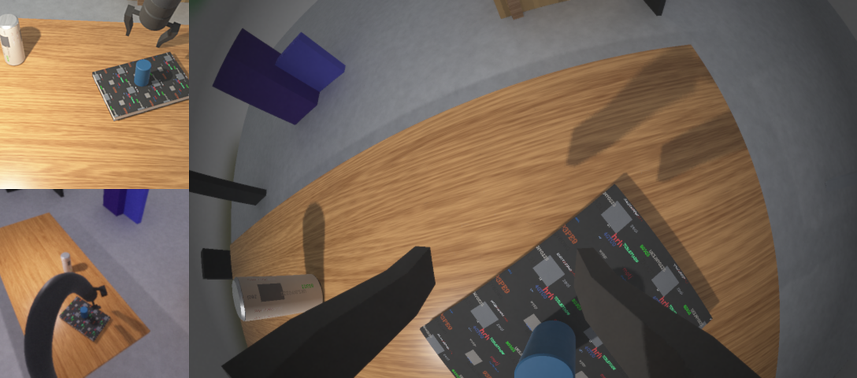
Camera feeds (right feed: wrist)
<question>What up/down adjustment of the end effector, in its own frame, centers it on the can at pixel [276, 295]? (in centimetres) No need to be exact.</question>
<answer>down by 10</answer>
<question>Left of the end effector or right of it, where's the can at pixel [276, 295]?</question>
<answer>left</answer>
<question>how far is the can at pixel [276, 295] in front of gripper along the direction its pointing
(in centimetres) No need to be exact.</question>
<answer>4</answer>
